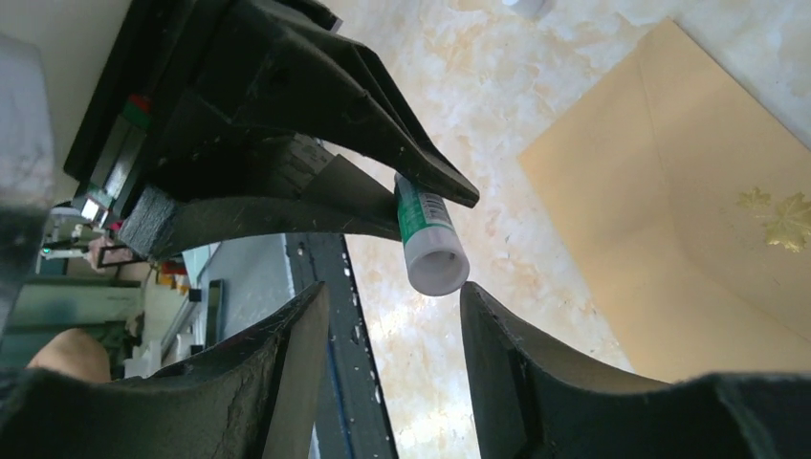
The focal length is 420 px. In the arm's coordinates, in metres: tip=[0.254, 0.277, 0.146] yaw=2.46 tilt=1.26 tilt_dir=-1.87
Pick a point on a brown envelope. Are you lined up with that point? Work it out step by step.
Brown envelope: pixel (648, 164)
Going straight down, the gripper lands at: (394, 289)
Error right in the picture ≈ 0.048 m
Error up in the picture ≈ 0.067 m
Picture right, in the arm's axes = (cos(yaw), sin(yaw)) = (cos(2.46), sin(2.46)) = (-0.777, 0.630)
Picture up, in the arm's axes = (-sin(yaw), cos(yaw)) = (-0.630, -0.777)
Move = error right × picture right + error up × picture up = 0.048 × (-0.777, 0.630) + 0.067 × (-0.630, -0.777) = (-0.080, -0.022) m
Goal = tip + move = (0.254, 0.277) + (-0.080, -0.022) = (0.174, 0.255) m
Length of the move = √((-0.080)² + (-0.022)²) = 0.083 m
Lined up (within 0.02 m)? 0.083 ≥ 0.02, so no
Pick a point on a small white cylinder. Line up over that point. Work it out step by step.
Small white cylinder: pixel (437, 265)
Going straight down, the gripper lands at: (394, 289)
Error right in the picture ≈ 0.027 m
Error up in the picture ≈ 0.005 m
Picture right, in the arm's axes = (cos(yaw), sin(yaw)) = (cos(2.46), sin(2.46)) = (-0.777, 0.630)
Picture up, in the arm's axes = (-sin(yaw), cos(yaw)) = (-0.630, -0.777)
Move = error right × picture right + error up × picture up = 0.027 × (-0.777, 0.630) + 0.005 × (-0.630, -0.777) = (-0.024, 0.013) m
Goal = tip + move = (0.254, 0.277) + (-0.024, 0.013) = (0.230, 0.290) m
Length of the move = √((-0.024)² + 0.013²) = 0.027 m
Lined up to begin with (within 0.02 m)? 0.027 ≥ 0.02, so no
